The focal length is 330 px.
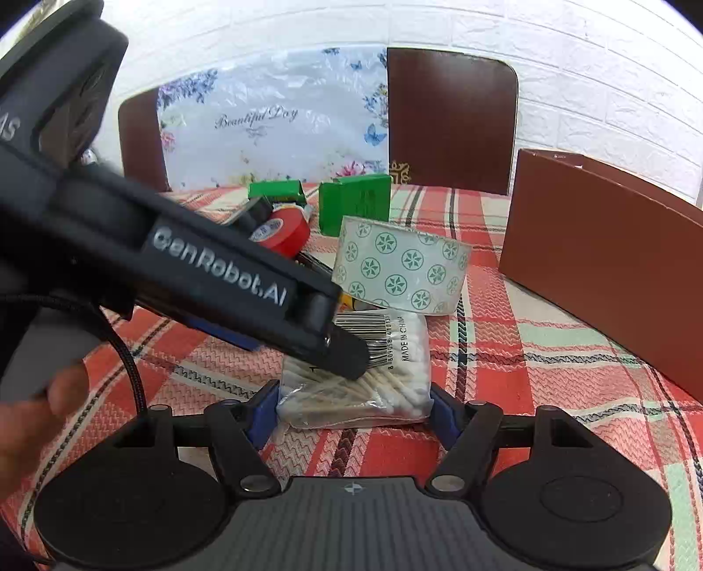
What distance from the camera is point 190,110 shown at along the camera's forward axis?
477 millimetres

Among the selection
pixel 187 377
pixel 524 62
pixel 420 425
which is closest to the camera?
pixel 420 425

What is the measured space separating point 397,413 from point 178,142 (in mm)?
662

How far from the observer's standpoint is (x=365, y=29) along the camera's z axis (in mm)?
379

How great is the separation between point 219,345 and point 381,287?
101 millimetres

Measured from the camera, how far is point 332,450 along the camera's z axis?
0.406 feet

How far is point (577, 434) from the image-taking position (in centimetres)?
6.8

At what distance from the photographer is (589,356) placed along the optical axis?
162mm

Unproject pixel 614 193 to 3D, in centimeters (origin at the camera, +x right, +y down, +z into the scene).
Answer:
(16.7, -7.5, 15.1)

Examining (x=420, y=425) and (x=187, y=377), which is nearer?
(x=420, y=425)

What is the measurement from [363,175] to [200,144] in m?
0.416

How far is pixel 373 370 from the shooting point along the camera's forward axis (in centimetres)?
12.2

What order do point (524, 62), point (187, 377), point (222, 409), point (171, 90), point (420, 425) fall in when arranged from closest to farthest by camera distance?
1. point (222, 409)
2. point (420, 425)
3. point (187, 377)
4. point (524, 62)
5. point (171, 90)

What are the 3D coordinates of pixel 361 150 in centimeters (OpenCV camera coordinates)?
(0.7, -25.4, 48.0)

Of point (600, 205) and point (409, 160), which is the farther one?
point (409, 160)

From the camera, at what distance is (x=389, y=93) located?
0.421m

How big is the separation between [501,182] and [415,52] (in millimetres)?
250

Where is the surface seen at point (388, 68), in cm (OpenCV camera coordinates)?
(4.8, -37.0, 39.8)

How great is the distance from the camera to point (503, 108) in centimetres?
39.4

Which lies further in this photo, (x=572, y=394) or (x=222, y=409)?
(x=572, y=394)

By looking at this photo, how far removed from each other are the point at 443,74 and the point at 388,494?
0.530 meters

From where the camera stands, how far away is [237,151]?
0.513 metres

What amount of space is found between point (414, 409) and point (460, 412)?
0.066 feet
